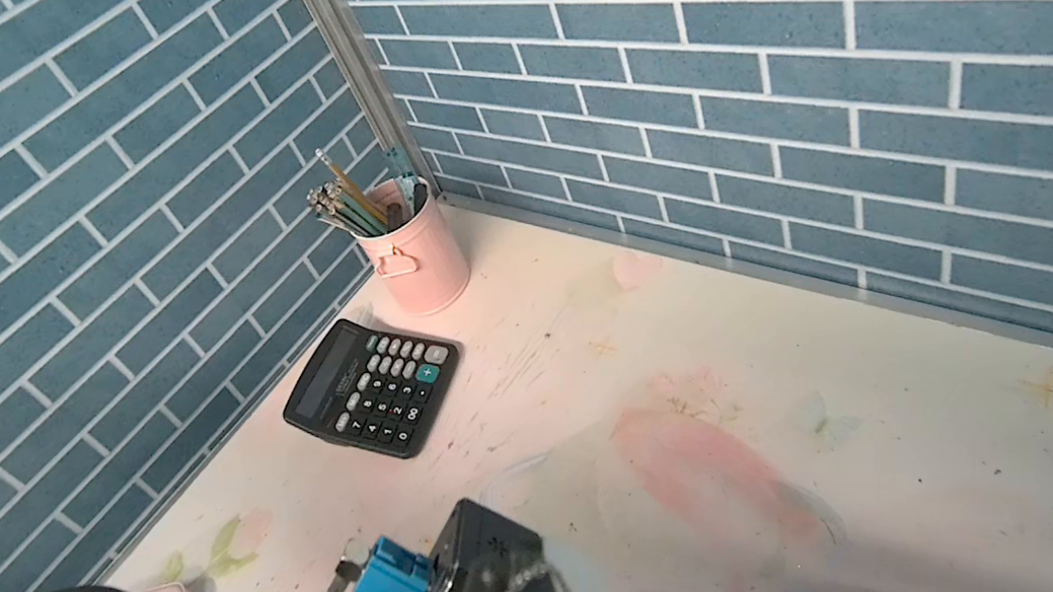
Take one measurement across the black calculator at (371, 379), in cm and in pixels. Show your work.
True size ≈ 11.4 cm
Edges: (355, 446), (383, 331)
Apparent size = √((383 - 355)² + (446 - 331)²) = 118 px
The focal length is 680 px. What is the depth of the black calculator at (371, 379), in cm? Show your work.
Depth = focal length · true size / apparent size = 680 · 11.4 / 118 = 65.7 cm
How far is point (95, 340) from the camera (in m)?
0.678
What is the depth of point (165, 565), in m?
0.644
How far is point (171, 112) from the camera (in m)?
0.698
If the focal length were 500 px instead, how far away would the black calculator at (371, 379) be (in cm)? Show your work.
Depth = focal length · true size / apparent size = 500 · 11.4 / 118 = 48.3 cm
